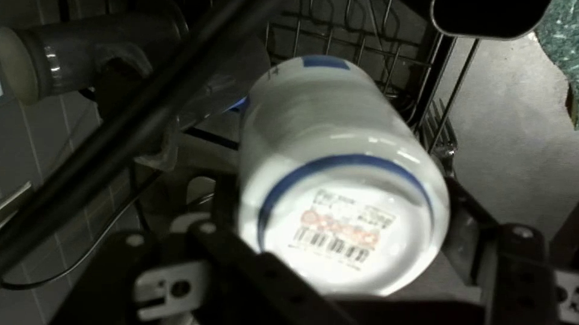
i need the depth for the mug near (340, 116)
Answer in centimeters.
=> 14.4
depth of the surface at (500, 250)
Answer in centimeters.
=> 11.5
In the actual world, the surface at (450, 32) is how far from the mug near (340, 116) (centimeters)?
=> 9.3
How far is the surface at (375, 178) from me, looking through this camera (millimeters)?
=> 136
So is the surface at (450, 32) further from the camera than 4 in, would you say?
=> yep
